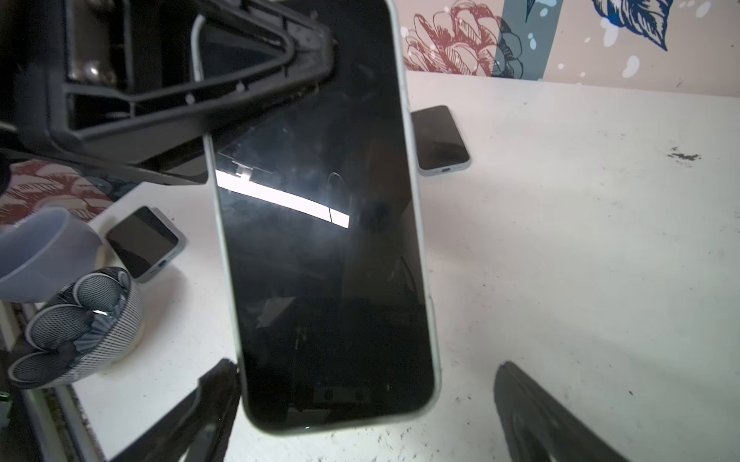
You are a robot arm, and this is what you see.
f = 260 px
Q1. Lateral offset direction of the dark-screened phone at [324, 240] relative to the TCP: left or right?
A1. left

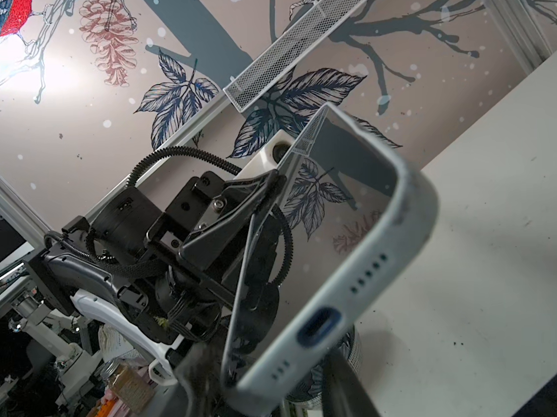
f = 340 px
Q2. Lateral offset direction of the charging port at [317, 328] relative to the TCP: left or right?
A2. right

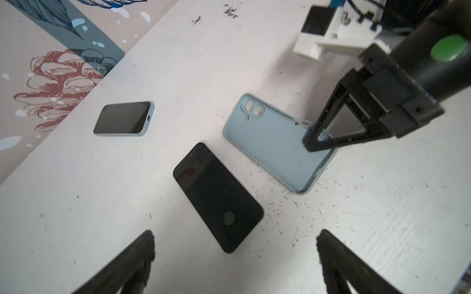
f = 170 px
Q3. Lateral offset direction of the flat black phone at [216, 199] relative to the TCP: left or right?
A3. left

